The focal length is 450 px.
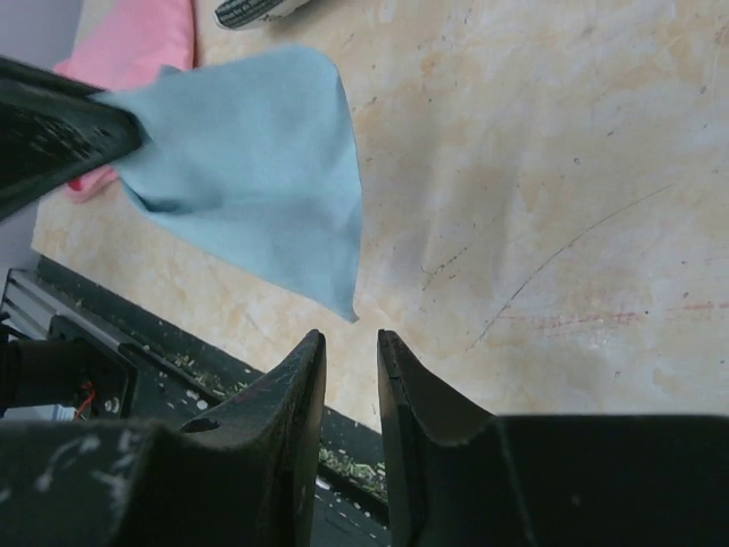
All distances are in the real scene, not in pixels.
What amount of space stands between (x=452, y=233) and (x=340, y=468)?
6.27 inches

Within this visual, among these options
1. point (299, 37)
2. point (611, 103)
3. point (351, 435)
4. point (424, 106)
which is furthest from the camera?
point (299, 37)

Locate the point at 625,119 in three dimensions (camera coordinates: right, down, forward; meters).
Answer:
(0.112, -0.068, 0.189)

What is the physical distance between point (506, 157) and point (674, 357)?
0.11 m

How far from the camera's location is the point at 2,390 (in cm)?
37.8

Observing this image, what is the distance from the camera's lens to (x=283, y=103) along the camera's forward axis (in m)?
0.13

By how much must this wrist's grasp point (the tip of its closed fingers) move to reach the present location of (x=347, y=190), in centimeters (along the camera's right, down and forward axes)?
(-0.2, -4.9, 0.0)

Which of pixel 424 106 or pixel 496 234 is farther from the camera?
pixel 424 106

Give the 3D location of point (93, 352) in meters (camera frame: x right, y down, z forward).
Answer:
(-0.265, 0.074, 0.433)

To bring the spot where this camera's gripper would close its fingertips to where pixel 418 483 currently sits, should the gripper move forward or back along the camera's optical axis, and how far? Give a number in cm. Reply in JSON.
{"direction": "back", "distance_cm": 8.3}

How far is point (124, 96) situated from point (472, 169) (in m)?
0.16

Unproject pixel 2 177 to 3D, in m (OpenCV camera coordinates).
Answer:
(-0.104, -0.029, 0.127)

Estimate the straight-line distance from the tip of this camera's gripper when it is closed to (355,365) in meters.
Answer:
0.11

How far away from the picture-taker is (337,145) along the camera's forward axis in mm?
143

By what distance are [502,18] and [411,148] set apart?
0.261ft

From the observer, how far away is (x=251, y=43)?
1.174 ft

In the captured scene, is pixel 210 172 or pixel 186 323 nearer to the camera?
pixel 210 172

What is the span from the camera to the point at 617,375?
18.0 cm

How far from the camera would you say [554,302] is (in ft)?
0.65

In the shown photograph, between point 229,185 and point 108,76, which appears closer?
point 229,185

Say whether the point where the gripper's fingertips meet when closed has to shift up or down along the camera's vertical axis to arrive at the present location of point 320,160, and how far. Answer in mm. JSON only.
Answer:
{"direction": "up", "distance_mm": 58}

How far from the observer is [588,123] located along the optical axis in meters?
0.20

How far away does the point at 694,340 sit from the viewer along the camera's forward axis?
16.6cm

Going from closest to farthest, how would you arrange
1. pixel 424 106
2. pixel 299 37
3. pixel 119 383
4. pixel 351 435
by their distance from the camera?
pixel 424 106 < pixel 351 435 < pixel 299 37 < pixel 119 383

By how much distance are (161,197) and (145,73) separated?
35.2 centimetres

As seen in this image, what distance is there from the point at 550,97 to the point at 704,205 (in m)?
0.08

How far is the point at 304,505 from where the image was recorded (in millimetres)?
100
